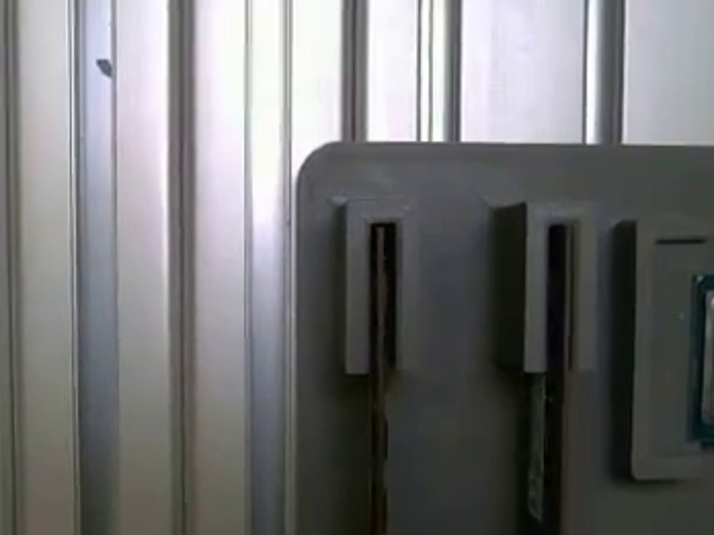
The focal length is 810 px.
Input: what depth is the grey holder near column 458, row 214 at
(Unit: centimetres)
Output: approximately 18.2 cm
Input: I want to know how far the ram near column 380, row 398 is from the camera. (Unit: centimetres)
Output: approximately 17.6 cm
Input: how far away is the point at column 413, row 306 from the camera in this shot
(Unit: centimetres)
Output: approximately 16.7 cm
